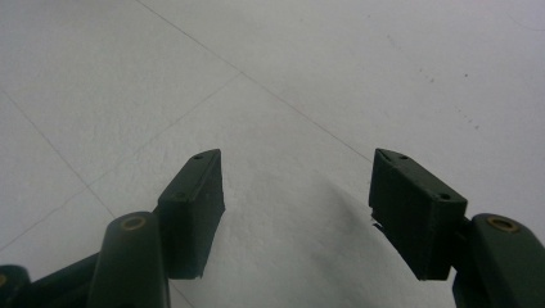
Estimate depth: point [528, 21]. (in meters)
0.198 m
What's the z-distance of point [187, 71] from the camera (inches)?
6.1 in
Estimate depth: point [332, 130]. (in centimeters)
14.1 cm
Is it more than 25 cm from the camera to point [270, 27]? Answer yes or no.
no
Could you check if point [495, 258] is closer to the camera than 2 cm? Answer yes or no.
no
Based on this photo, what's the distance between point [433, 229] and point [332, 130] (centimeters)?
8.5 cm
